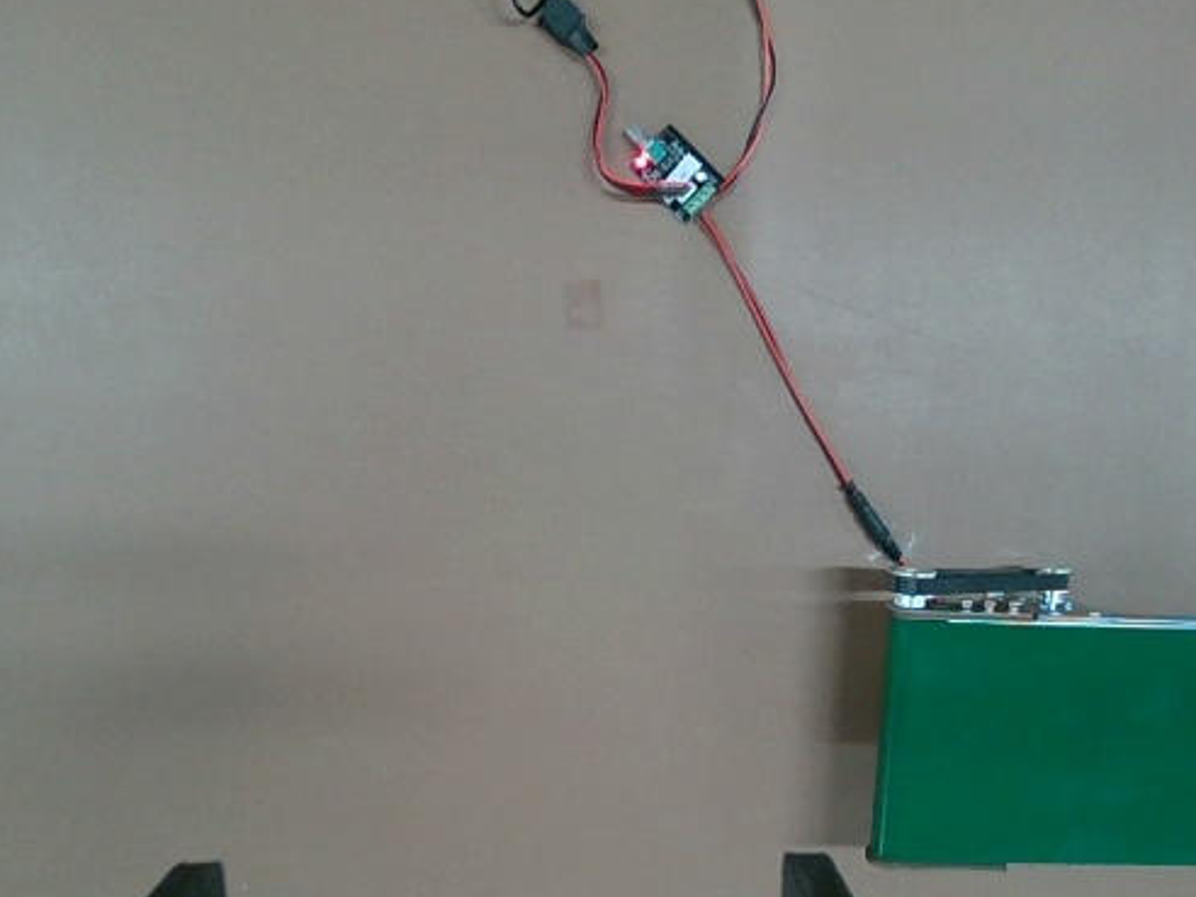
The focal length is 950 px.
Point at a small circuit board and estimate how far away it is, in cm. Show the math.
Pixel: (667, 159)
Opposite edges: (634, 130), (707, 202)
Apparent size = sqrt((707 - 634)^2 + (202 - 130)^2) = 103 px
Real size ≈ 6.2 cm
Distance = focal length * real size / apparent size = 950 * 6.2 / 103 = 57.2 cm
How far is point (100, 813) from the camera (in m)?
0.609
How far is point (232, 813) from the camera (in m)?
0.612
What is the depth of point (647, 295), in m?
0.581
